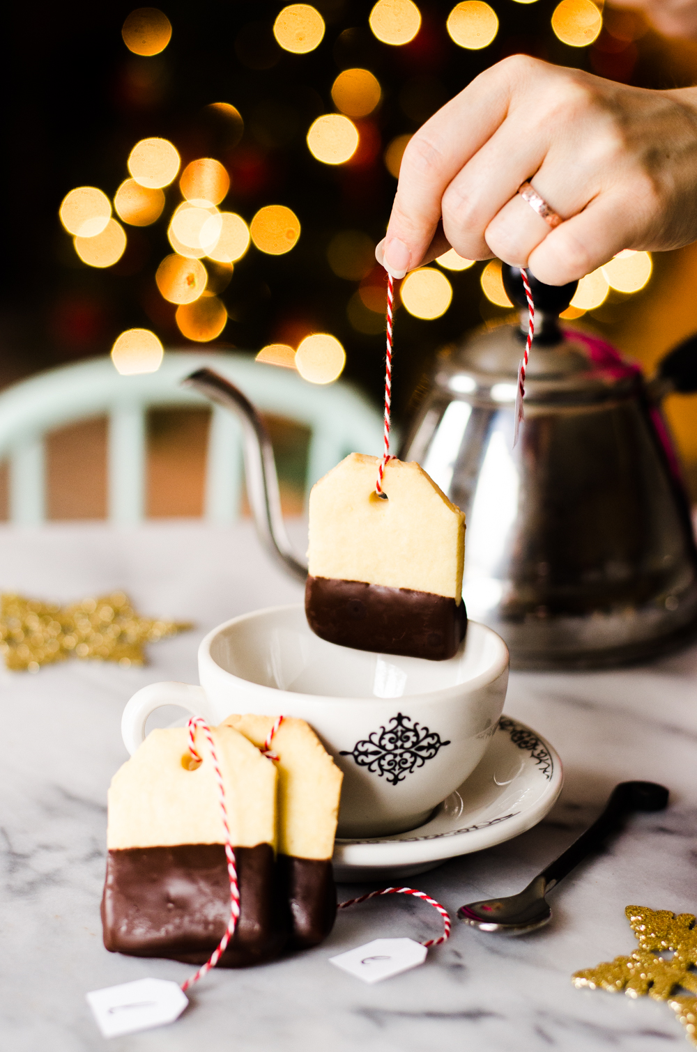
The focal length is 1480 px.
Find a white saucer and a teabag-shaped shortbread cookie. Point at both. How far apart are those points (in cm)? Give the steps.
White saucer: at (466, 811), depth ≈ 49.5 cm
Teabag-shaped shortbread cookie: at (193, 852), depth ≈ 43.3 cm
Gap across the image ≈ 8.5 cm
Depth gap = 49.5 − 43.3 = 6.2 cm
Distance = √(gap across the image² + depth gap²) = √(8.5² + 6.2²) = 10.5 cm
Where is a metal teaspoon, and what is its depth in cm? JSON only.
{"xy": [587, 843], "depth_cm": 50.0}
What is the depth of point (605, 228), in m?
0.48
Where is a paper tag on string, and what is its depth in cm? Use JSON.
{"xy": [136, 1006], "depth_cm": 41.6}
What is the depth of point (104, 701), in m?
0.62
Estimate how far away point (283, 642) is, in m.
0.52
